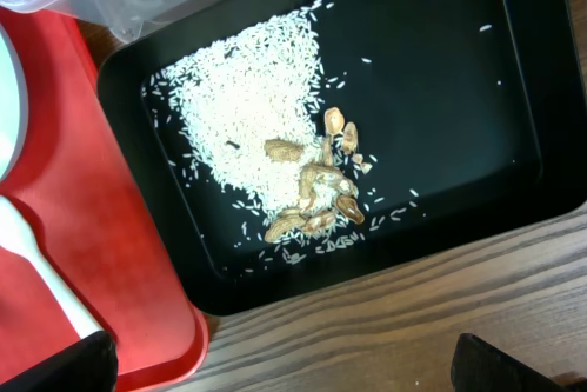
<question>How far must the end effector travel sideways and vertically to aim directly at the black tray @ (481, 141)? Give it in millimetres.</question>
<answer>Right by 132 millimeters; up by 7 millimeters</answer>
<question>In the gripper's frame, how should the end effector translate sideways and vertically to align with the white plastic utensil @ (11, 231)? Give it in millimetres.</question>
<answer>Left by 218 millimeters; down by 69 millimeters</answer>
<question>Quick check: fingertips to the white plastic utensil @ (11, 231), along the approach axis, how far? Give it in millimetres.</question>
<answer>194 millimeters</answer>
